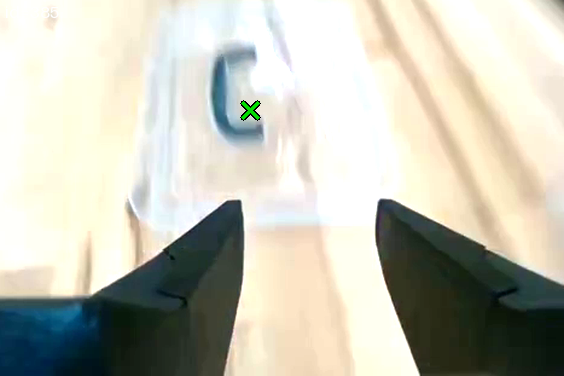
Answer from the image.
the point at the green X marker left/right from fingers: left 3.1 centimeters
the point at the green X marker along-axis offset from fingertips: 23.9 centimeters
